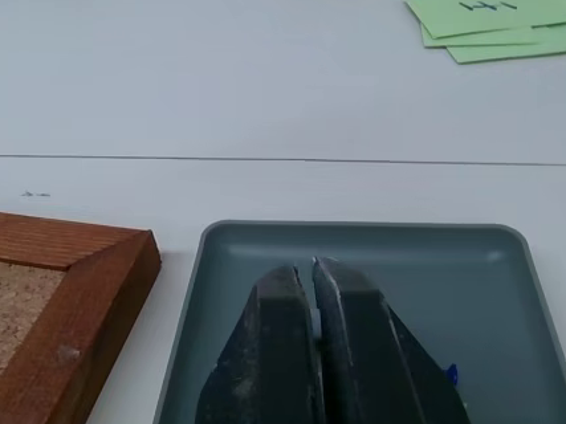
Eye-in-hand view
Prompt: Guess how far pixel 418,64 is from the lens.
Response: 261 mm.

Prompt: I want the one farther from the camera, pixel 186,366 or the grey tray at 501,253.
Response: The grey tray at 501,253.

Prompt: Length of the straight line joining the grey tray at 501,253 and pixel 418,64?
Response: 134 mm.

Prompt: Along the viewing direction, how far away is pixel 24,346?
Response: 127 mm.

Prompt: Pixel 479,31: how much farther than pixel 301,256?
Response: 116 mm.

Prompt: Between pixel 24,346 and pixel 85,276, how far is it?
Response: 24 mm.

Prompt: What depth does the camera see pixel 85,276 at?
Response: 142 mm.

